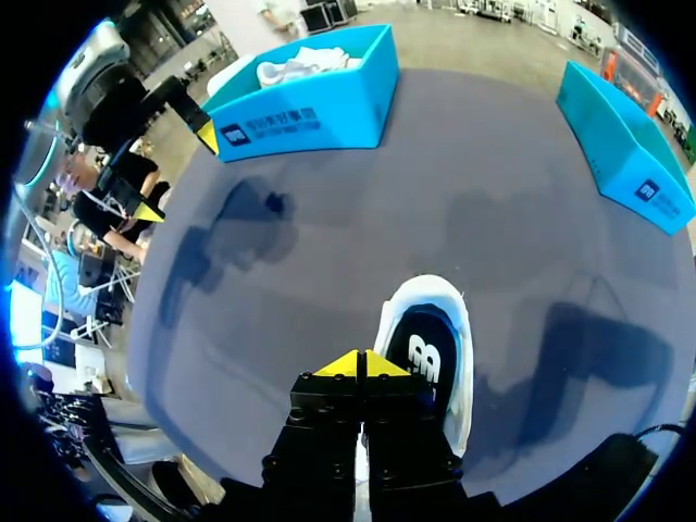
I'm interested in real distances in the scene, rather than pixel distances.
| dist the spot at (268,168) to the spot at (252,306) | 25.0 cm |
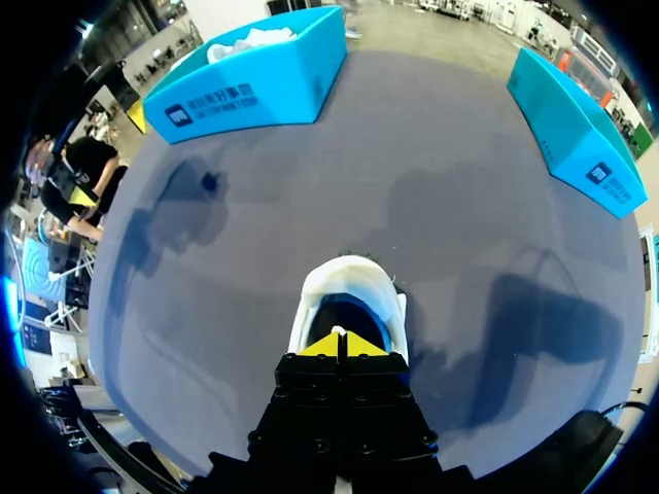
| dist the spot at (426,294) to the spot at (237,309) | 20.5 cm |
